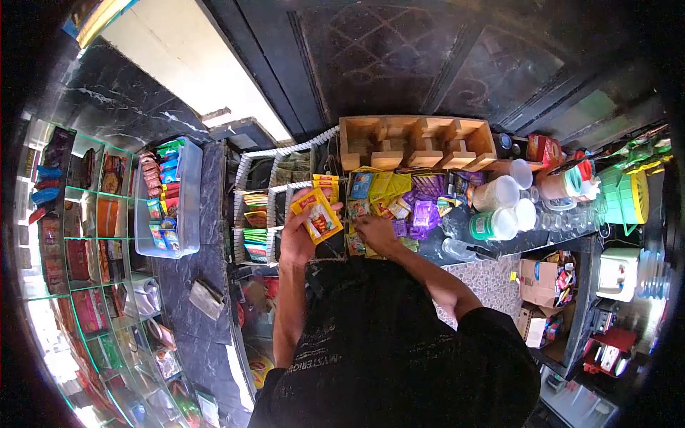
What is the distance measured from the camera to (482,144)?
555mm

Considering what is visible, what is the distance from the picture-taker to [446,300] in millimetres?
414

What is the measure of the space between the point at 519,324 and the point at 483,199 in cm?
162.7

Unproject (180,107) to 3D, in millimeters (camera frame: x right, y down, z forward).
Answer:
(-392, -253, 368)

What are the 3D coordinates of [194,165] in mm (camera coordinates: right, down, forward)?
(-422, -134, 499)

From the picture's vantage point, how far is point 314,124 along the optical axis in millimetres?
600

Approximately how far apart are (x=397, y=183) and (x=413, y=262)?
236 millimetres

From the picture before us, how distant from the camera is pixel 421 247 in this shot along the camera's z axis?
65.2cm

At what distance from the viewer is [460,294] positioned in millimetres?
404

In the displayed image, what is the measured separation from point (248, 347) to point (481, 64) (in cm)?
154.0

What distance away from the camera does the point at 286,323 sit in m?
0.406

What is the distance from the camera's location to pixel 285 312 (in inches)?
16.15

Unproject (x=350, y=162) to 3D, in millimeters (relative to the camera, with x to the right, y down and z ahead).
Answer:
(15, -130, 560)

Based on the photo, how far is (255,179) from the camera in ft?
2.288

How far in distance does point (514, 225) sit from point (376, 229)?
1.367ft

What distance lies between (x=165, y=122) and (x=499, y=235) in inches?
37.71

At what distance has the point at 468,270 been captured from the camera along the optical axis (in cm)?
133.7

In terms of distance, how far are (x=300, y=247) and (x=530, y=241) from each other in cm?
85.4
